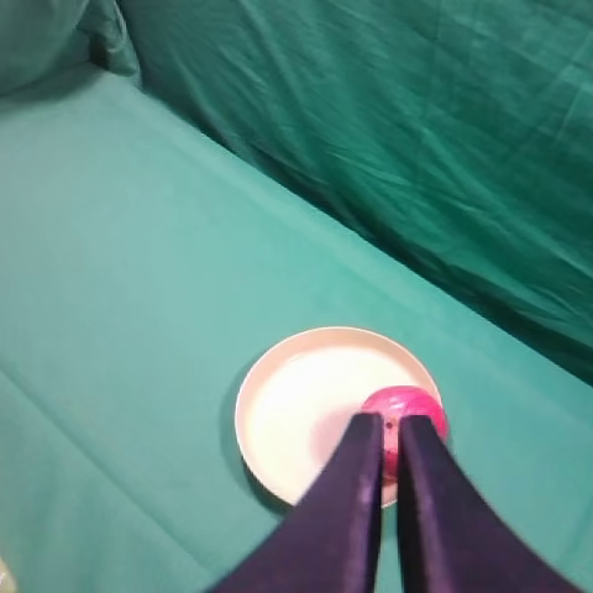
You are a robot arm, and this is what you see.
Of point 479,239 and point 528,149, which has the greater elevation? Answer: point 528,149
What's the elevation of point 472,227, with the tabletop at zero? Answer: 7.2 centimetres
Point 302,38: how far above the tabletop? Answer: 17.5 centimetres
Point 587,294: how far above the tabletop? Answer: 7.2 centimetres
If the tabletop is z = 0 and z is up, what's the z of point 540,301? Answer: 3.2 centimetres
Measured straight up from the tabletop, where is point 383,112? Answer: 14.4 centimetres
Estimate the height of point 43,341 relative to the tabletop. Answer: 0.0 centimetres
